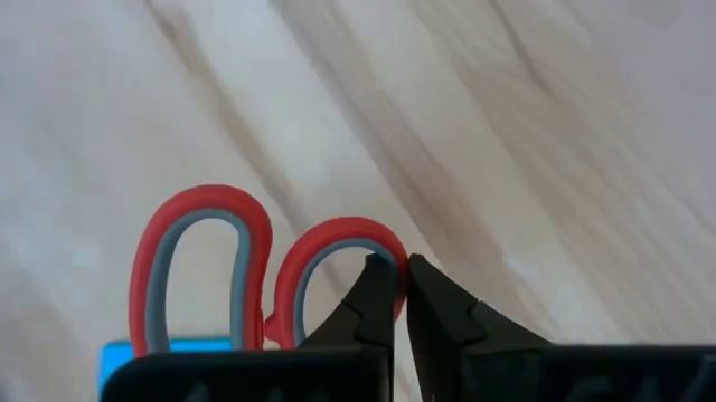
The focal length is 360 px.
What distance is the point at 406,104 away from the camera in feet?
0.482

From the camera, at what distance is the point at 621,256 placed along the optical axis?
0.141m

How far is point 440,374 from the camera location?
68 mm

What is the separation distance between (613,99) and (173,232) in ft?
0.511

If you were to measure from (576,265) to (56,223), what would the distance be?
24.7 centimetres

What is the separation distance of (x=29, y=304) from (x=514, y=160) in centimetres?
25.6

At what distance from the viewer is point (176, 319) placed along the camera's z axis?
0.180 m

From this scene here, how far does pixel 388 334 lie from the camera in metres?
0.062

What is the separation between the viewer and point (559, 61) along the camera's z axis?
0.135m

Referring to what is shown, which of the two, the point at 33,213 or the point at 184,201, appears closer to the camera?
the point at 184,201

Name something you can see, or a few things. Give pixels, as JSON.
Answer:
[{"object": "red-handled scissors", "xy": [263, 262]}]

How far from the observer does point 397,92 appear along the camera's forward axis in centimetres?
14.7

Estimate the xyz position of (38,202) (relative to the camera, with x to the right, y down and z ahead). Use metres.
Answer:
(-0.166, -0.001, 0.184)

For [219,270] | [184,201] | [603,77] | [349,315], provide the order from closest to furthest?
1. [349,315]
2. [184,201]
3. [603,77]
4. [219,270]

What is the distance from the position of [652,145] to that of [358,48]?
118 mm

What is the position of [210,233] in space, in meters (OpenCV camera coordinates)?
(-0.071, 0.014, 0.170)

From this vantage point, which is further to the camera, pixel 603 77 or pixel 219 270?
pixel 219 270

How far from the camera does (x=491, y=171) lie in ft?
0.475
